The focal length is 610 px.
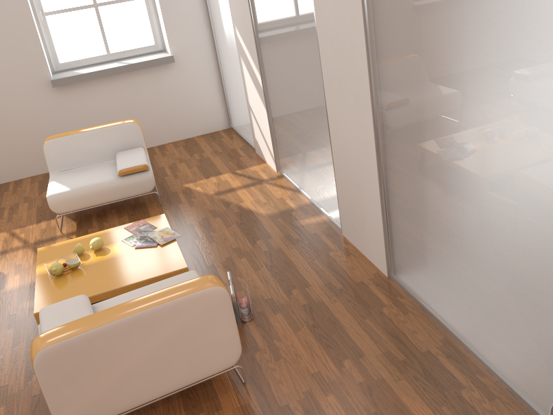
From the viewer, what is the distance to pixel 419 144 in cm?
305

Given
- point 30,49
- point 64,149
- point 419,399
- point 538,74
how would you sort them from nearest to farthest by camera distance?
1. point 538,74
2. point 419,399
3. point 64,149
4. point 30,49

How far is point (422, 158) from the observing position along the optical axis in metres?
3.07

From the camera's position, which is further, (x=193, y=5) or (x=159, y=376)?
(x=193, y=5)

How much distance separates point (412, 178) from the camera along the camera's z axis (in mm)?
3235

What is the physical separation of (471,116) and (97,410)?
7.01ft

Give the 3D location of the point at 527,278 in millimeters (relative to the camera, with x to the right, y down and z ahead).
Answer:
(1043, 296, 2485)

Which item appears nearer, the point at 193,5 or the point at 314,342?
the point at 314,342

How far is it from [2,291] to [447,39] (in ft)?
12.0

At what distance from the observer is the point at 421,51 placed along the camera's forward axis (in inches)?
110

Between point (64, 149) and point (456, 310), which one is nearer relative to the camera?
point (456, 310)

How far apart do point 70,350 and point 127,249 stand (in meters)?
1.87

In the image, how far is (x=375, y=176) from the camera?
365 cm

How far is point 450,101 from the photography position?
2676 mm

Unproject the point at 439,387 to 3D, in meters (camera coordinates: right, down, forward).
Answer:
(0.80, 0.88, 2.95)

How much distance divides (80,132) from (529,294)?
4.51 meters

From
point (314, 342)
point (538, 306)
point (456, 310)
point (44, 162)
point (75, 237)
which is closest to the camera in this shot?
point (538, 306)

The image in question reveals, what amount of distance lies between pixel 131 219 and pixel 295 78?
195cm

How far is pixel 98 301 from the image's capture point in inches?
158

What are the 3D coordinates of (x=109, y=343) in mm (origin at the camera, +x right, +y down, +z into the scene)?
(-747, 607, 2761)

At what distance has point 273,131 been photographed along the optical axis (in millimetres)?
5655

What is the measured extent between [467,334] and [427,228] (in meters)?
0.58

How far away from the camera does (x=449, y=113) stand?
2.71 m
